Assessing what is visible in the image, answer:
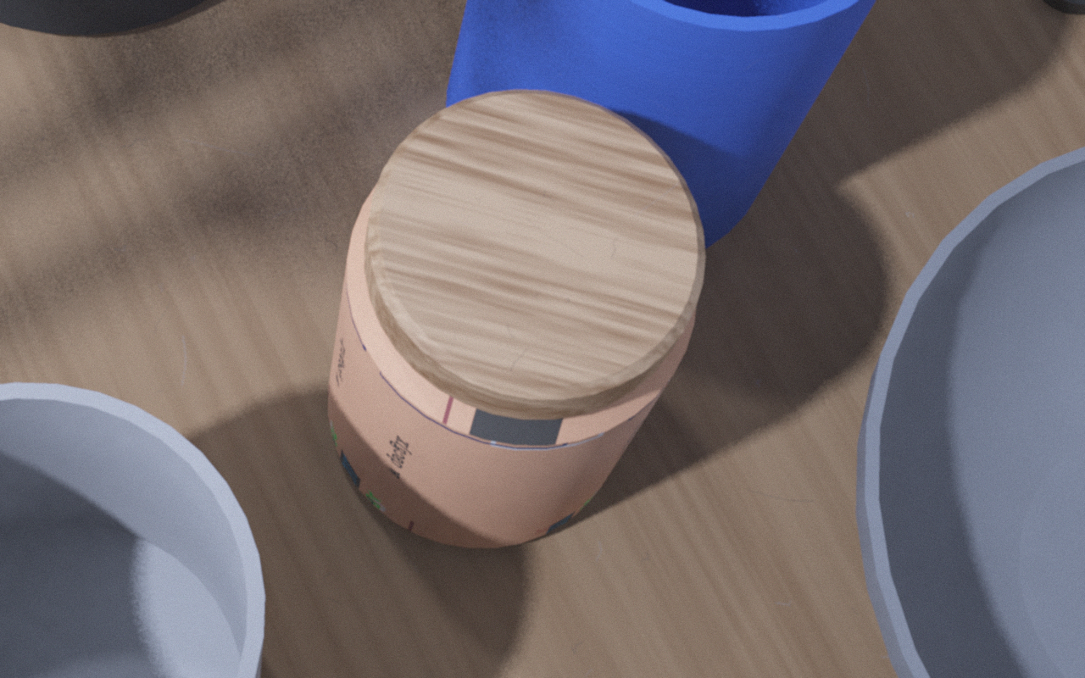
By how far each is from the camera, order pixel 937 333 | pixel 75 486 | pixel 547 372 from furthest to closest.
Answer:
pixel 937 333 > pixel 75 486 > pixel 547 372

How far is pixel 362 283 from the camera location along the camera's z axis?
343 mm

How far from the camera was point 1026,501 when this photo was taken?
435mm

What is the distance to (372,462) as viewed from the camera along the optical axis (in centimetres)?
38.4

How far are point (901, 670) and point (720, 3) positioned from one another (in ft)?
0.608

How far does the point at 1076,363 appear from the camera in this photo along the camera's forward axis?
0.446 meters

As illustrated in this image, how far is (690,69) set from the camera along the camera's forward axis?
356 mm

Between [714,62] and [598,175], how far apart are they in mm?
35

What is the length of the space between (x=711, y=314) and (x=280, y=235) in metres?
0.108

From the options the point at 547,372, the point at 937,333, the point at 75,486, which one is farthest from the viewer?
the point at 937,333

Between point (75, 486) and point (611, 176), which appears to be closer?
point (611, 176)

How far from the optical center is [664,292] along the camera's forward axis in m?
0.334

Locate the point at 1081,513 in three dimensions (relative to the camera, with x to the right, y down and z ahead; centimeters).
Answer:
(13.1, 4.2, 43.6)

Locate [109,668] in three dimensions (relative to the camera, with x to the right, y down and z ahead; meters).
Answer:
(-0.093, 0.071, 0.385)

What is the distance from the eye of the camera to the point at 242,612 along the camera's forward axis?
347 mm

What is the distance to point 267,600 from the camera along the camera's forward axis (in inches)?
15.76

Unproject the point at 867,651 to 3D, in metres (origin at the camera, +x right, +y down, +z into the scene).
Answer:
(0.076, 0.073, 0.418)

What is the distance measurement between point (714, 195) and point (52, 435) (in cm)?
16.0

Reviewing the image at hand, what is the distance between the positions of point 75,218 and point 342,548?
103mm

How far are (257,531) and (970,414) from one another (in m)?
0.172

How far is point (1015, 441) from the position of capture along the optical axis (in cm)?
43.9

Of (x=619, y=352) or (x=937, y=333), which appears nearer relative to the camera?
(x=619, y=352)
